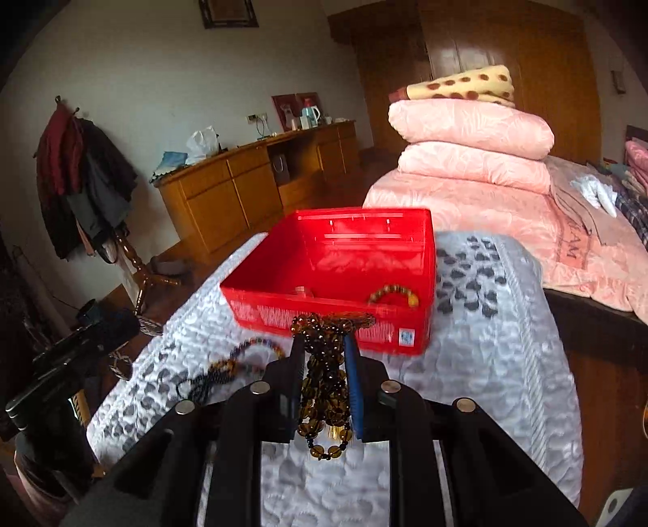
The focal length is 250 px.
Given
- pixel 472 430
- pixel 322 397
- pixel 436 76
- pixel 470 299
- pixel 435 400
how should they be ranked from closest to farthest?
pixel 472 430
pixel 322 397
pixel 435 400
pixel 470 299
pixel 436 76

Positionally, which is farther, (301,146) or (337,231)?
(301,146)

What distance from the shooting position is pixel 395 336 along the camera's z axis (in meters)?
0.231

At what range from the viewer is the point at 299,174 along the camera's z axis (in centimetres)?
219.7

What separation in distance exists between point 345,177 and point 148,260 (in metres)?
2.211

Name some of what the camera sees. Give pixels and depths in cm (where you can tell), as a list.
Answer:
- brown bead necklace (324, 389)
- beaded bracelet (392, 289)
- bed (478, 365): 20.8 cm
- open red box (336, 259): 42.1 cm

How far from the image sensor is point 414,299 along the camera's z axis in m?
0.293

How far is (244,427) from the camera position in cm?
5.5

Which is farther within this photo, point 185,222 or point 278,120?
point 278,120

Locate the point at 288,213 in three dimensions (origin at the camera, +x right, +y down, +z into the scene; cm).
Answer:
(-30.3, -54.5, 208.6)

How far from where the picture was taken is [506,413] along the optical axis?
0.156m

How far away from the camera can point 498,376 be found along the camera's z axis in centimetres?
18.9

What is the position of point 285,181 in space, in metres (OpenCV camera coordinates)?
(-0.334, -0.830, 2.043)

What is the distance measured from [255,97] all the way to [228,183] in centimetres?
121.9

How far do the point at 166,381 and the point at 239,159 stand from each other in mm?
1715

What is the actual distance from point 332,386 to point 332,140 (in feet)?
8.921

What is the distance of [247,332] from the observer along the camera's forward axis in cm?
31.9

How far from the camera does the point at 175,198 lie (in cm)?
141.9
